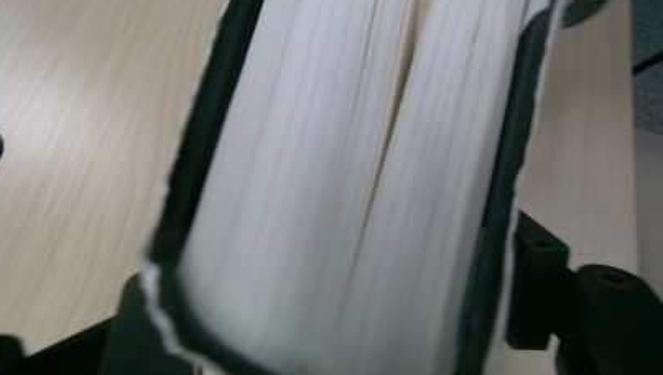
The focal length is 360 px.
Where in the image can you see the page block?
(333, 155)

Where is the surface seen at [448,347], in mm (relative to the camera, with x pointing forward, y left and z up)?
(68, -22, -31)

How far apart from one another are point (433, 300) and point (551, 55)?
0.946 ft

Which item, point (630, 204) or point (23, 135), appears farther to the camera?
point (23, 135)

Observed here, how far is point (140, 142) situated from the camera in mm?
291

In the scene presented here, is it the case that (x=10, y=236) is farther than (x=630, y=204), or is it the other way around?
(x=10, y=236)

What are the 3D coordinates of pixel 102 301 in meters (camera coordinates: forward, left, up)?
(0.252, 0.164, -0.082)

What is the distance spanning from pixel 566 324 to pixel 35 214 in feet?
1.155

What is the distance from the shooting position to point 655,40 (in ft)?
3.303

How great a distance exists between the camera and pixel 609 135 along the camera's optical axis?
258 mm

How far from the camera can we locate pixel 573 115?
264mm

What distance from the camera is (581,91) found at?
26.9 centimetres

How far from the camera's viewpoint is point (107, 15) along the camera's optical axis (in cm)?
33.8

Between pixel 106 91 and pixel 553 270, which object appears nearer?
pixel 553 270

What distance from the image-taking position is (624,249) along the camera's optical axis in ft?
0.761

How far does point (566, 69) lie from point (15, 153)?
17.99 inches

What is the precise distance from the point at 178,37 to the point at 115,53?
60 millimetres

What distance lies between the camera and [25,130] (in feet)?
1.007
